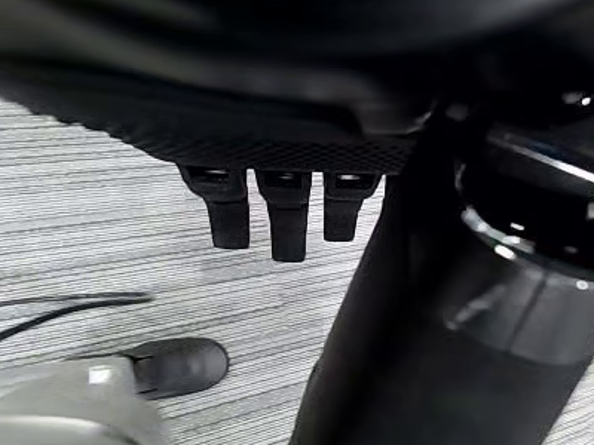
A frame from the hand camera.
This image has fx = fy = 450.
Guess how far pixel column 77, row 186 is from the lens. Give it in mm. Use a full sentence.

From the viewpoint of this photo, pixel column 77, row 186 is 575 millimeters away.

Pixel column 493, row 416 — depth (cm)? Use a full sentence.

The camera sees pixel column 493, row 416 at a depth of 7.1 centimeters.

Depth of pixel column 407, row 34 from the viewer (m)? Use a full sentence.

Pixel column 407, row 34 is at a depth of 0.052 meters.

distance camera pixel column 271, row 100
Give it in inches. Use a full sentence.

Seen from the camera, pixel column 271, row 100 lies at a depth of 2.5 inches.

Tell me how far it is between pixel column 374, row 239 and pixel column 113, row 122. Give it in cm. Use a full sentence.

A straight line from pixel column 374, row 239 to pixel column 113, row 122 would be 4.9 centimeters long.

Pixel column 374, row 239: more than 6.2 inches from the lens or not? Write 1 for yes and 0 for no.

0

